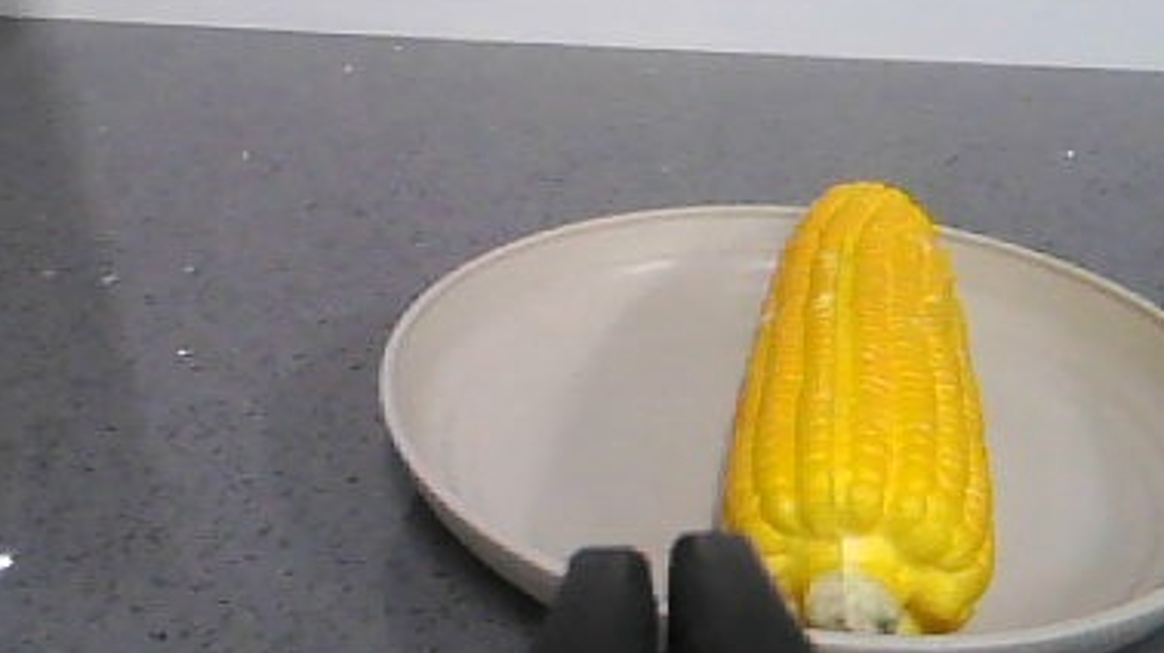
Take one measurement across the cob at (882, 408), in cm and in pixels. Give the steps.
Actual span ~ 4.8 cm
Opposite edges: (737, 408), (983, 408)
Span in pixels = 983 - 737 = 246 px
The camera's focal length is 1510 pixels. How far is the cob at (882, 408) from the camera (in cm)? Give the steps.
Depth = focal length * actual span / span in pixels = 1510 * 4.8 / 246 = 29.5 cm
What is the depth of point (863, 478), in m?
0.265
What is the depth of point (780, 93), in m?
0.611
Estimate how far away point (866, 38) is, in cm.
65.3
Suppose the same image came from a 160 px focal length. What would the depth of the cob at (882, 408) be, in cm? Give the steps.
Depth = focal length * actual span / span in pixels = 160 * 4.8 / 246 = 3.1 cm
